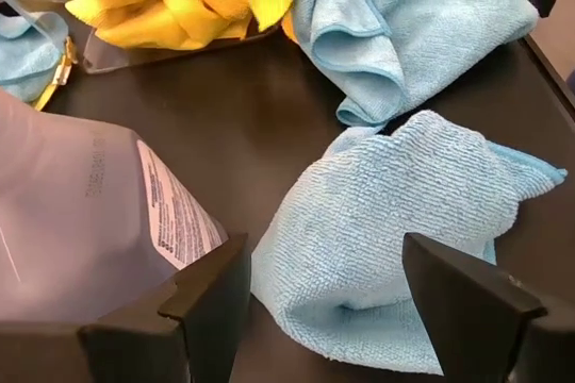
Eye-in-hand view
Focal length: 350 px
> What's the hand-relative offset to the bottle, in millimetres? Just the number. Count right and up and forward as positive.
(-86, +4, +14)
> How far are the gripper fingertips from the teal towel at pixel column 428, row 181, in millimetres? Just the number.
75
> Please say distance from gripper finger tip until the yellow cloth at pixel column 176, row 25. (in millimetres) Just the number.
313
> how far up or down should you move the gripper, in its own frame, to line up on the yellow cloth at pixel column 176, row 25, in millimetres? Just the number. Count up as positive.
+97
